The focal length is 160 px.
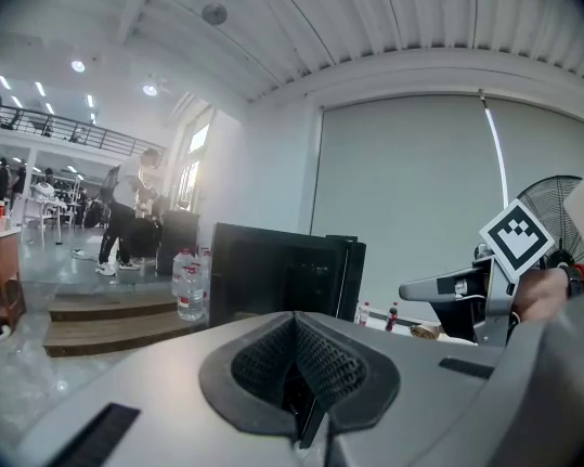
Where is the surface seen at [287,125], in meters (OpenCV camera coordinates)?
(-0.059, -1.416, 1.919)

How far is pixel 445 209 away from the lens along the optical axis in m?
1.113

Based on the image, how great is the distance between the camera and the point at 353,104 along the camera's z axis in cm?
166.2

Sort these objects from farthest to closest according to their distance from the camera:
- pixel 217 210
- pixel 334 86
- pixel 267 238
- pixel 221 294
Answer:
pixel 217 210
pixel 334 86
pixel 267 238
pixel 221 294

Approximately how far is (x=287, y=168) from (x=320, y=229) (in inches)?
31.40

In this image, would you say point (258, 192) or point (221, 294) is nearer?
point (221, 294)

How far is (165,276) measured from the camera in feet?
6.377

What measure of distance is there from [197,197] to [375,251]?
3326 millimetres

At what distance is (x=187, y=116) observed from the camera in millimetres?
3675

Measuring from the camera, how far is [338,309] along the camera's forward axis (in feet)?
1.589

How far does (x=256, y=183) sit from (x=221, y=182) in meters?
0.913

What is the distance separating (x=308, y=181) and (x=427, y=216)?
123.8cm

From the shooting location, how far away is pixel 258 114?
2.295 metres

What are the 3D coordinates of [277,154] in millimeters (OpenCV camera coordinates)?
(-179, -999, 1952)

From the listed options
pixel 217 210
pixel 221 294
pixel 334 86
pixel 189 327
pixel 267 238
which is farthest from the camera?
pixel 217 210

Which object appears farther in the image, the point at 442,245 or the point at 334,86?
the point at 334,86

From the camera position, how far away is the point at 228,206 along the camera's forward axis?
2426 mm

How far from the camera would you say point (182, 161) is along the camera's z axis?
3798 millimetres

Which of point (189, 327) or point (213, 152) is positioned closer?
point (189, 327)

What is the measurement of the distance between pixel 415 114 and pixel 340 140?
2.903 feet

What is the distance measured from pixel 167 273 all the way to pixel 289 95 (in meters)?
3.078

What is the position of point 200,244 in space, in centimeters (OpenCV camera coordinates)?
(-162.6, 19.5, 272.7)

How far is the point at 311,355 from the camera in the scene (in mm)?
88
